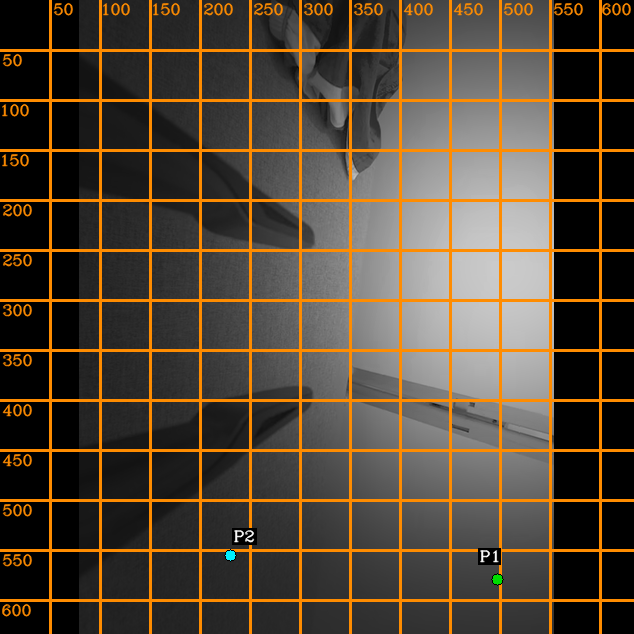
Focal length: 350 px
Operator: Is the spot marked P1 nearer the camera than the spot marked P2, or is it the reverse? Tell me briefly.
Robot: The nearer one is the spot marked P2.
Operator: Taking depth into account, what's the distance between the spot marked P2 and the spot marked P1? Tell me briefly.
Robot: Best guess: 60.4 centimetres.
